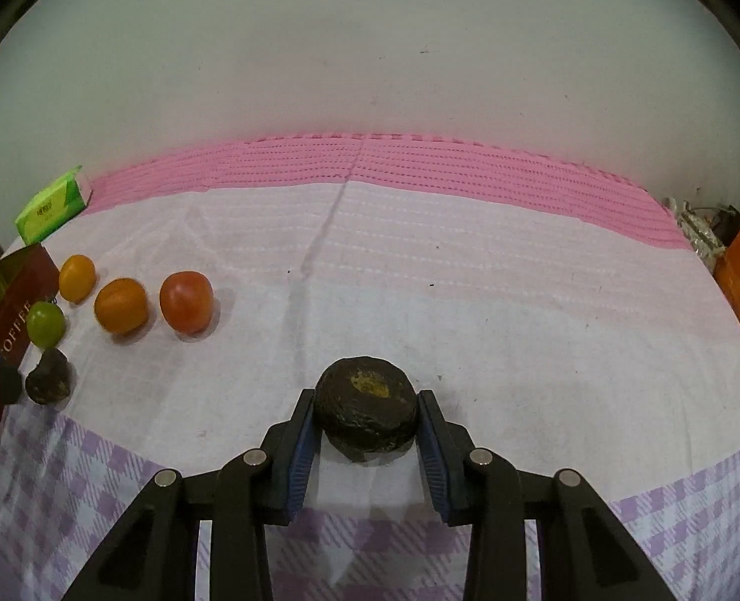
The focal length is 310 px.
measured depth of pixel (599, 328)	15.2 centimetres.
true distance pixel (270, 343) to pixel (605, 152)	49.6 centimetres.
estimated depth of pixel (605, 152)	31.6 centimetres.
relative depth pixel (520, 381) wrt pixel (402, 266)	-5.3 centimetres.
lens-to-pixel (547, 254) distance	19.9 centimetres.
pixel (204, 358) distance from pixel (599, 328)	22.7 centimetres.
